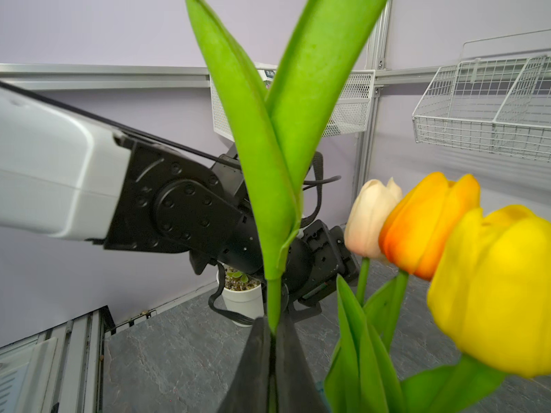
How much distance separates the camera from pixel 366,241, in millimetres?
132 millimetres
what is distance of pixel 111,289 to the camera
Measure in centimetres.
44.6 centimetres
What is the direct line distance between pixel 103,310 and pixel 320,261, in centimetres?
46.9 centimetres
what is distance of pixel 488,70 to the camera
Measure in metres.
0.423 metres
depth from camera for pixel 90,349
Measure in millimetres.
378 millimetres
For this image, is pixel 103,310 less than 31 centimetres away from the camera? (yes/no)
no
